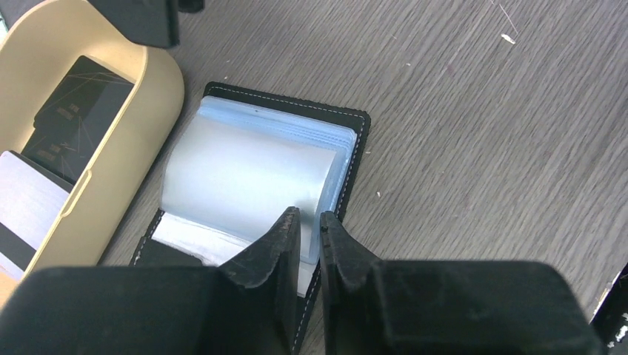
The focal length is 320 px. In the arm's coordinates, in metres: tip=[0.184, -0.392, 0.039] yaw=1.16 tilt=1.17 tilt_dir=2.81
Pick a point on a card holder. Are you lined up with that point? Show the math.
Card holder: pixel (258, 112)
Spot straight below the gripper: (316, 224)
Gap right in the picture: about -0.032 m
Gap up in the picture: about 0.063 m
Picture right, in the arm's axes = (cos(yaw), sin(yaw)) = (cos(1.16), sin(1.16)) = (0.399, 0.917)
Picture up, in the arm's axes = (-sin(yaw), cos(yaw)) = (-0.917, 0.399)
Move = gap right * picture right + gap up * picture up = -0.032 * (0.399, 0.917) + 0.063 * (-0.917, 0.399) = (-0.071, -0.004) m
Goal = tip + move = (0.184, -0.392) + (-0.071, -0.004) = (0.113, -0.396) m
Length of the move = sqrt((-0.071)^2 + (-0.004)^2) = 0.071 m
Lined up (within 0.02 m)? 0.071 >= 0.02, so no
